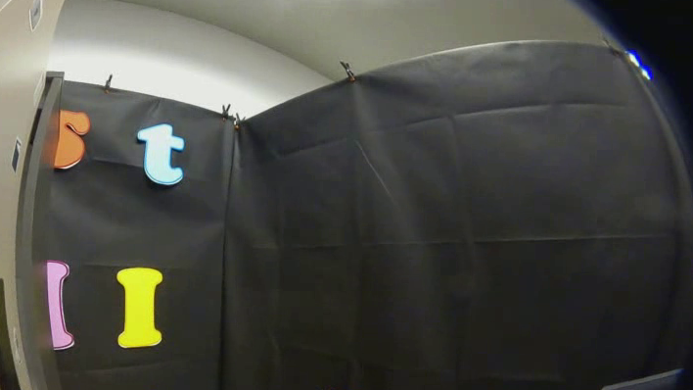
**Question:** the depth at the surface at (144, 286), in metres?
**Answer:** around 0.810 m

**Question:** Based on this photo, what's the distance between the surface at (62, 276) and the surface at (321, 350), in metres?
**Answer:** around 0.809 m

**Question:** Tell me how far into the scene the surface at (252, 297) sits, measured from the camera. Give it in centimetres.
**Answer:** around 97.4 cm

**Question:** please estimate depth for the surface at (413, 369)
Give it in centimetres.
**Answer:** around 61.6 cm

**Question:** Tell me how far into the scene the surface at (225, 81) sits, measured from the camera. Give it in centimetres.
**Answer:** around 151.4 cm

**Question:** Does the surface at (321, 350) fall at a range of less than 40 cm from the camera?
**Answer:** no

